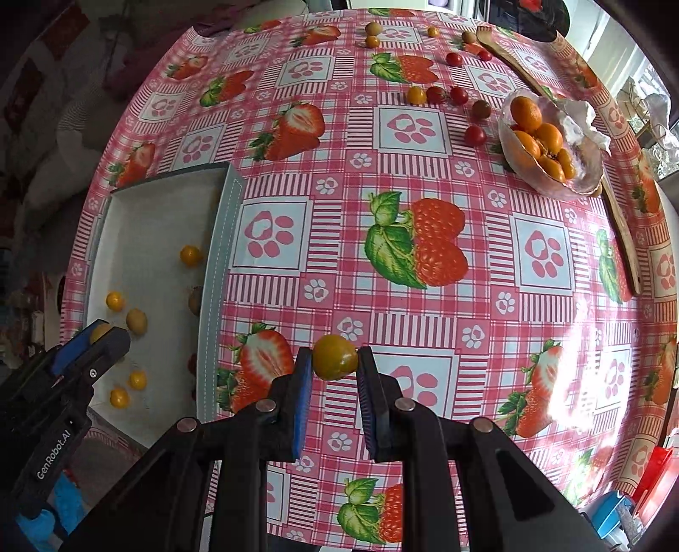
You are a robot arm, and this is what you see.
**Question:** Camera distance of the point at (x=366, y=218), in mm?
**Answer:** Roughly 208 mm from the viewpoint.

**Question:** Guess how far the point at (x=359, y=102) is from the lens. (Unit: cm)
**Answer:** It's about 23.0 cm away.

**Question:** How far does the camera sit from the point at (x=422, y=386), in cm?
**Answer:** Approximately 18.2 cm.

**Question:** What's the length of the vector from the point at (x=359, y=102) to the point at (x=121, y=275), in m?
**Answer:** Roughly 0.344 m in a straight line.

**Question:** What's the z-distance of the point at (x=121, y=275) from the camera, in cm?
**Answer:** 24.4 cm or so.

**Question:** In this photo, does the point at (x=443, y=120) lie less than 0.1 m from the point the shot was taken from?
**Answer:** No

